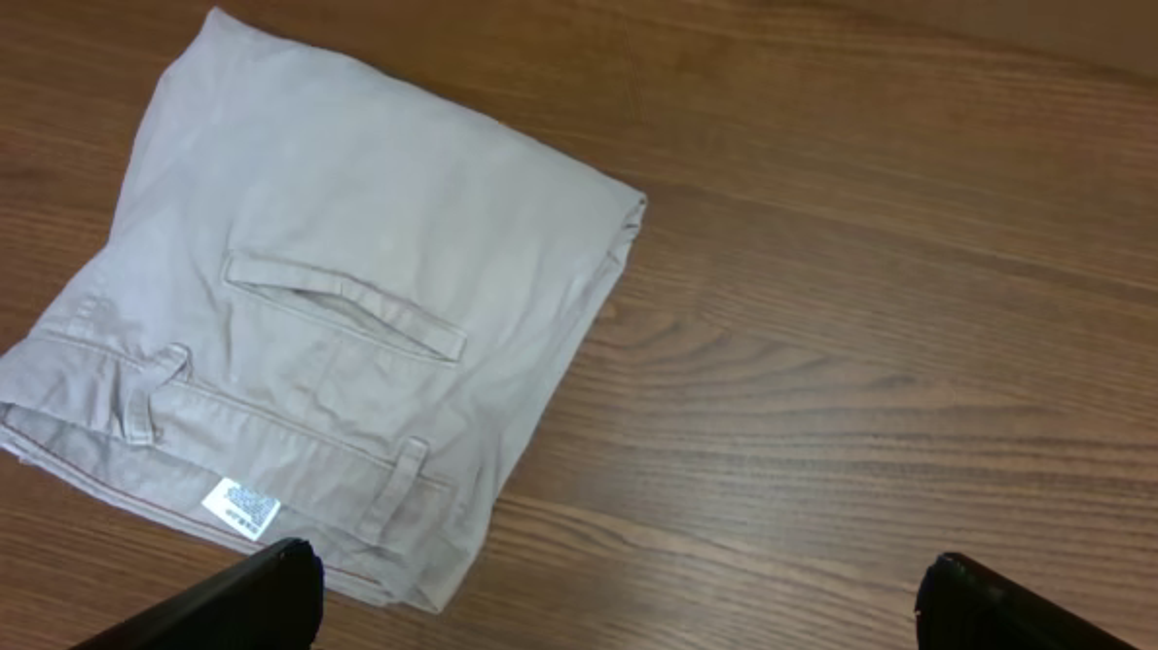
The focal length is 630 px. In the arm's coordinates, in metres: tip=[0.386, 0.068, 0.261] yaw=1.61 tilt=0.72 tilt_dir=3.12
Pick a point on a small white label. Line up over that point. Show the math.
Small white label: at (248, 508)
Going straight down, the gripper lands at: (595, 534)
Error right in the picture ≈ -0.180 m
Error up in the picture ≈ 0.010 m
Picture right, in the arm's axes = (cos(yaw), sin(yaw)) = (cos(1.61), sin(1.61)) = (-0.039, 0.999)
Picture up, in the arm's axes = (-sin(yaw), cos(yaw)) = (-0.999, -0.039)
Move = error right × picture right + error up × picture up = -0.180 × (-0.039, 0.999) + 0.010 × (-0.999, -0.039) = (-0.003, -0.180) m
Goal = tip + move = (0.386, 0.068) + (-0.003, -0.180) = (0.383, -0.112) m
Length of the move = √((-0.003)² + (-0.180)²) = 0.180 m
Lined up to begin with (within 0.02 m)? 0.180 ≥ 0.02, so no
